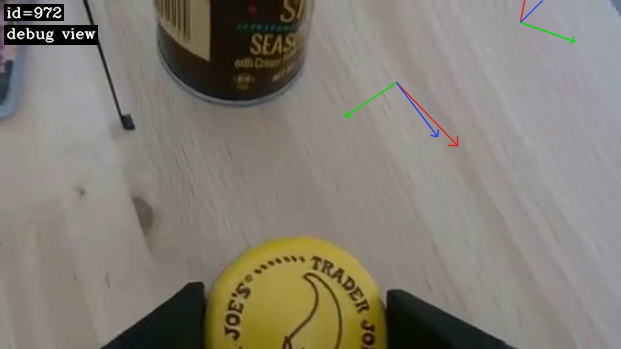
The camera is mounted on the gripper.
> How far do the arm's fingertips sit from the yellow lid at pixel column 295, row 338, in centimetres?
Approximately 0.9cm.
